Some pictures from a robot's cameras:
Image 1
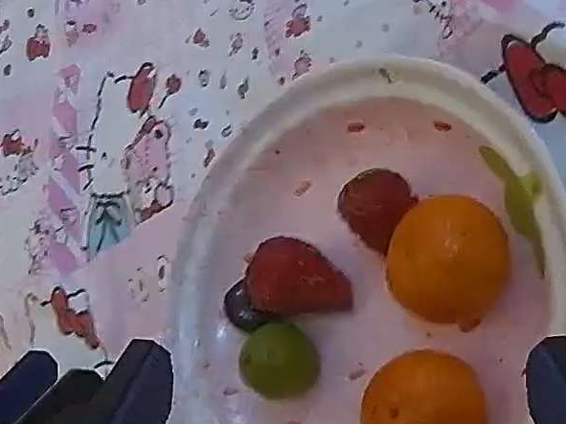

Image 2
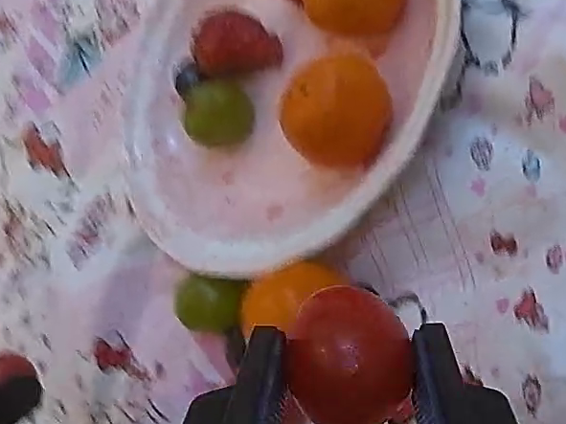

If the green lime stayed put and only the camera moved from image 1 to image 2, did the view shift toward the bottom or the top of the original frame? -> the bottom
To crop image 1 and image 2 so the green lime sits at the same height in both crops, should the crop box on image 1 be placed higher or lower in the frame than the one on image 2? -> lower
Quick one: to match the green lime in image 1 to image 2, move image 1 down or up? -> up
